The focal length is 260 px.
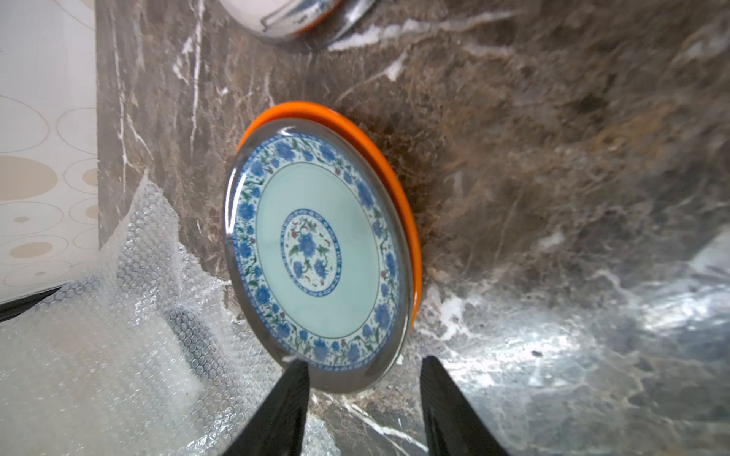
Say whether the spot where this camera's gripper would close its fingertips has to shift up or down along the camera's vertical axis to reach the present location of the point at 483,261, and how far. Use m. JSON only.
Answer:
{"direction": "up", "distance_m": 0.036}

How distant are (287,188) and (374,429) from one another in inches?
6.78

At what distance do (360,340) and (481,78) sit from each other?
13.3cm

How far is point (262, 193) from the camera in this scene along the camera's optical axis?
0.566 feet

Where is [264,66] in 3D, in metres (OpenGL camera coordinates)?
(-0.062, 0.094, -0.161)

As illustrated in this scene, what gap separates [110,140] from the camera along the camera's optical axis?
372 mm

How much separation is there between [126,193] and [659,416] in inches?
22.33

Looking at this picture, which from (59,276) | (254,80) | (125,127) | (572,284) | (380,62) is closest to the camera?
(572,284)

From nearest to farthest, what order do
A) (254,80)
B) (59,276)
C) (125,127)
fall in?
(254,80)
(125,127)
(59,276)

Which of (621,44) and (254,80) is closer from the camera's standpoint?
(621,44)

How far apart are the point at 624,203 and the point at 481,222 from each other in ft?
0.14

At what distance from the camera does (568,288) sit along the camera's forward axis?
9.8cm

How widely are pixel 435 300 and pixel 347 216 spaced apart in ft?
0.20

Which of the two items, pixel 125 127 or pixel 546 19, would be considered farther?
pixel 125 127

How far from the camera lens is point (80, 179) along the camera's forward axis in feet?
1.60

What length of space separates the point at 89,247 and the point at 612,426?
955mm

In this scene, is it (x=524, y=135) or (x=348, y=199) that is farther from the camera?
(x=348, y=199)

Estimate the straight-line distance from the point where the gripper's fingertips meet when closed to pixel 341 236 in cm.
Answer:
6.9

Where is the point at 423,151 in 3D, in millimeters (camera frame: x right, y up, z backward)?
(27, 31, -116)

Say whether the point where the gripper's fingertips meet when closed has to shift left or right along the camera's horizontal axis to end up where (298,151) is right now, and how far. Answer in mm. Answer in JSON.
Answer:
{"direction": "left", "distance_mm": 36}

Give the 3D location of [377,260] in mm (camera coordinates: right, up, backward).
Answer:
(8, -16, -132)

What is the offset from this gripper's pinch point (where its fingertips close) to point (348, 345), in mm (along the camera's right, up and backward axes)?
(-9, -16, -59)

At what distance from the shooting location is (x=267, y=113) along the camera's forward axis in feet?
0.46

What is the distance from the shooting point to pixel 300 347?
17.6cm

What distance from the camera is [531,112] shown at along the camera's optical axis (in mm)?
92

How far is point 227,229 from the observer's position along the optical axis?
18.8 cm

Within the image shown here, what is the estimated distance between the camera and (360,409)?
7.48 inches
